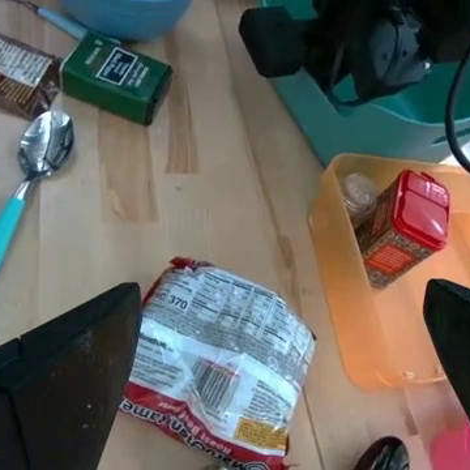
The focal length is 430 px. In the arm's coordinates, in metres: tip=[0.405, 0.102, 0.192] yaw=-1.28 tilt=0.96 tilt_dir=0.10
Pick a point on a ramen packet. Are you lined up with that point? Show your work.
Ramen packet: pixel (209, 366)
Where the gripper would land, going straight down: (196, 418)
Error right in the image ≈ 0.004 m
Error up in the image ≈ 0.029 m
Image right, in the arm's axes = (cos(yaw), sin(yaw)) = (cos(-1.28), sin(-1.28)) = (0.287, -0.958)
Image up, in the arm's axes = (-sin(yaw), cos(yaw)) = (0.958, 0.287)
Move = error right · image right + error up · image up = 0.004 · (0.287, -0.958) + 0.029 · (0.958, 0.287) = (0.029, 0.004) m
Target = tip + move = (0.405, 0.102) + (0.029, 0.004) = (0.434, 0.106) m
Length of the move = √(0.029² + 0.004²) = 0.029 m
Lined up (within 0.02 m)? 0.029 ≥ 0.02, so no
